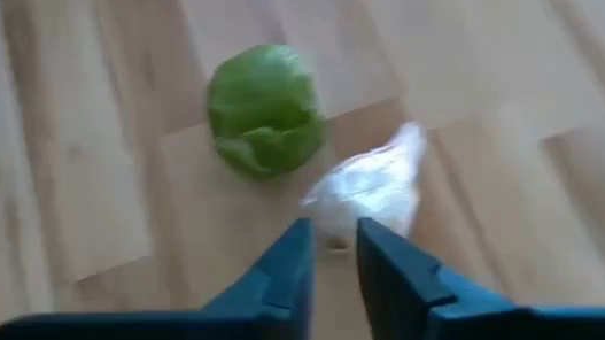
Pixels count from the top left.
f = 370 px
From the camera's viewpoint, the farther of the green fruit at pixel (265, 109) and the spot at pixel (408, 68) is the spot at pixel (408, 68).
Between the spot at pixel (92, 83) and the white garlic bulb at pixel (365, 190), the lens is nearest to the white garlic bulb at pixel (365, 190).
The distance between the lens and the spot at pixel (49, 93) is 7 inches.
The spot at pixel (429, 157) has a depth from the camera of 7 inches.
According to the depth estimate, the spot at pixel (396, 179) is 6 inches from the camera.
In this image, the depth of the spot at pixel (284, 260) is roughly 3 inches.
